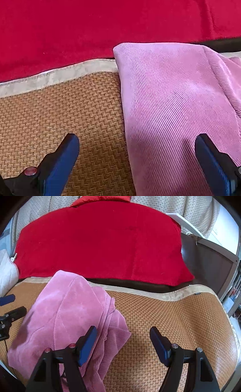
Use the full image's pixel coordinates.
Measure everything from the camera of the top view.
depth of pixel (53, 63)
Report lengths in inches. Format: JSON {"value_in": 14.1}
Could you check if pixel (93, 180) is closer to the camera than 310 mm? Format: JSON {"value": true}
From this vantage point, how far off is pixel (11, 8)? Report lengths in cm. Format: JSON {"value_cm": 31.5}
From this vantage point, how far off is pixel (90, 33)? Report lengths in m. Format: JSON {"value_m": 0.355}
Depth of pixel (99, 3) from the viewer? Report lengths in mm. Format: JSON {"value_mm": 343}
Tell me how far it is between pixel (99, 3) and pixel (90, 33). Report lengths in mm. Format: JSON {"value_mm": 75}
